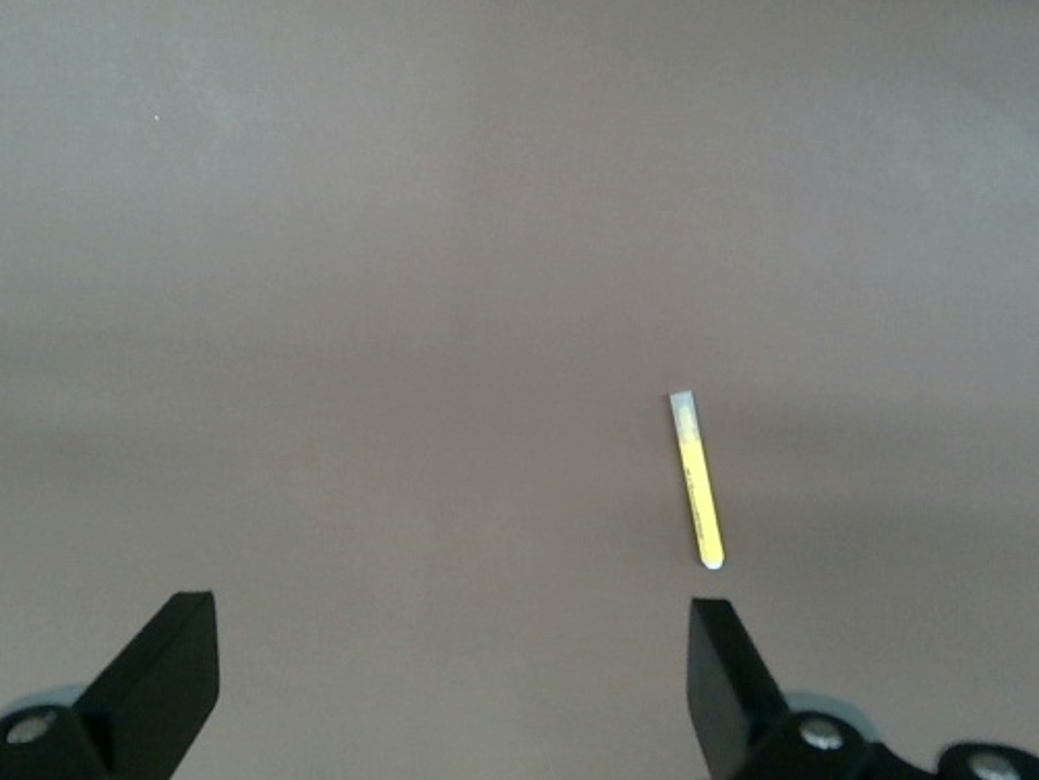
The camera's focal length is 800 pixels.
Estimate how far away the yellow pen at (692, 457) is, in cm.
59.4
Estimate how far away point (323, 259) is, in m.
0.564
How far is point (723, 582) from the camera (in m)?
0.589
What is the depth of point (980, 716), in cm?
60.0
